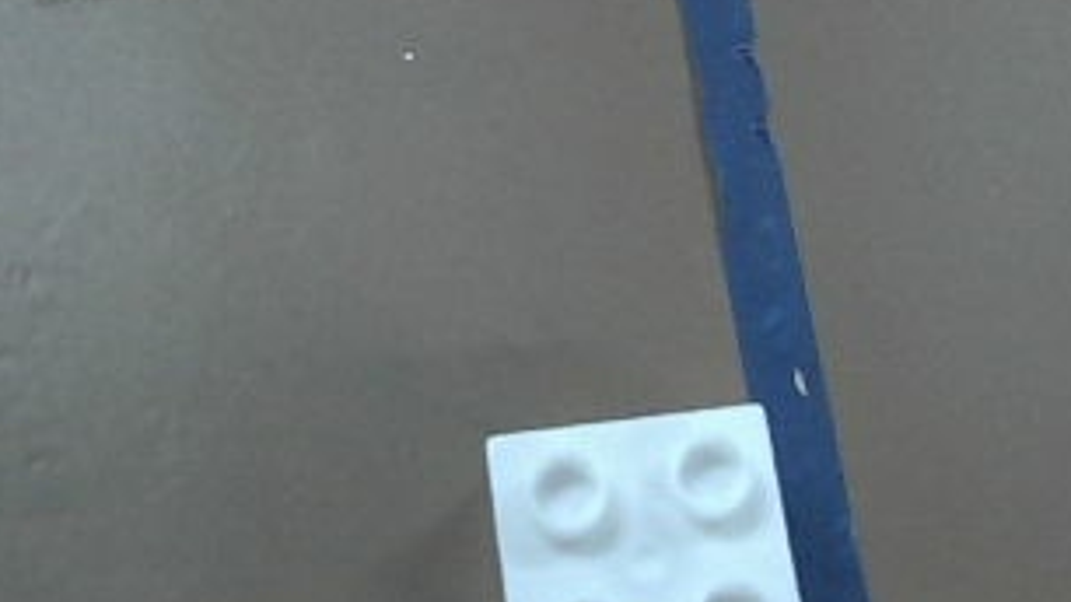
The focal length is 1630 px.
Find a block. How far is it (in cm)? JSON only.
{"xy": [638, 526], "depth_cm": 17.9}
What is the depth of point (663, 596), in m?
0.176
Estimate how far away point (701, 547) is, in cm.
17.8
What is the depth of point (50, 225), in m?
0.212
